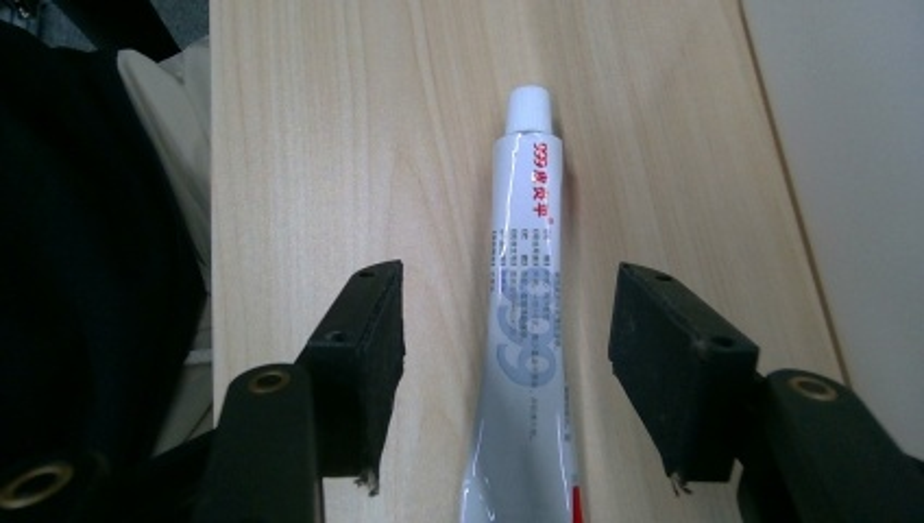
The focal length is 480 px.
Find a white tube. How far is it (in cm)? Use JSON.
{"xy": [521, 469], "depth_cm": 12.6}
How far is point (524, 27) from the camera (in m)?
0.174
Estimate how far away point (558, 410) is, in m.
0.127
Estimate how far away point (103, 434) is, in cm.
20.8
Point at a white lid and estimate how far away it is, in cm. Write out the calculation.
Pixel: (530, 101)
Edge pixels: (508, 110), (550, 110)
Apparent span = 550 - 508 = 42 px
Physical span: about 1.3 cm
Depth = focal length * physical span / apparent span = 480 * 1.3 / 42 = 14.9 cm
